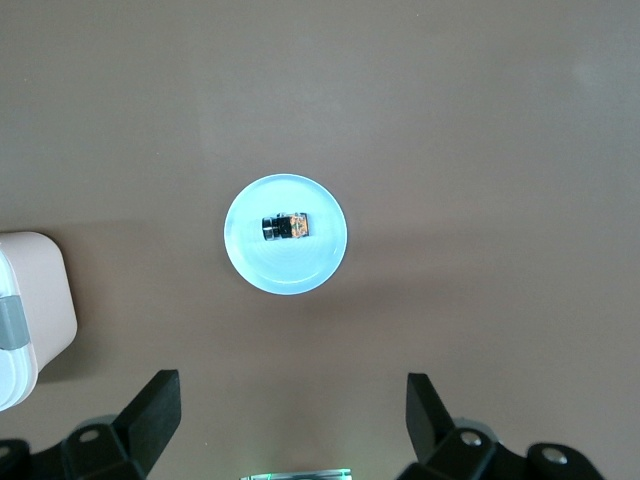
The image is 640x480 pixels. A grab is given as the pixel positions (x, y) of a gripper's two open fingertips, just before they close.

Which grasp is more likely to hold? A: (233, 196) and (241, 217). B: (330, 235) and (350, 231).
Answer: B

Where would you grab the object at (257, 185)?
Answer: [[227, 201], [247, 212]]

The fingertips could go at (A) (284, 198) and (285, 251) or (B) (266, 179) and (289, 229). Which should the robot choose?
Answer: A

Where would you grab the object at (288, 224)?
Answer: [[284, 207], [288, 242]]

